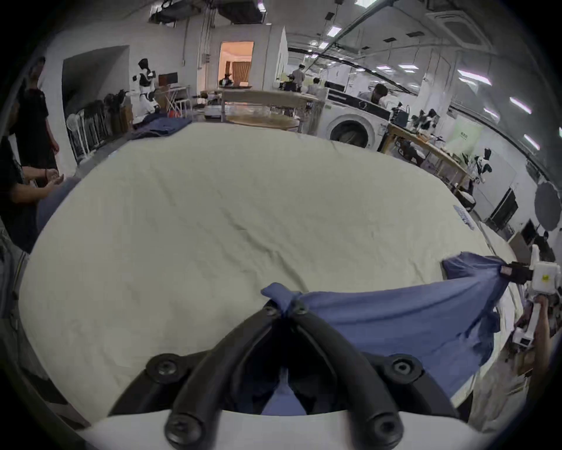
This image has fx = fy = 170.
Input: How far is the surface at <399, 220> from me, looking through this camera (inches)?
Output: It's about 15.7in away.
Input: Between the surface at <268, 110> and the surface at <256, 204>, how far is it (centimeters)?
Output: About 170.0cm.
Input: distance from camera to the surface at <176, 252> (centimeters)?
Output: Roughly 24.0cm.
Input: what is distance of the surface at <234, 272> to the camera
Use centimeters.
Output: The depth is 23.8cm.
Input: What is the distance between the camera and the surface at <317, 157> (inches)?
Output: That's 22.6in.
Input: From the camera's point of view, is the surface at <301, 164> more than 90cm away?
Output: no
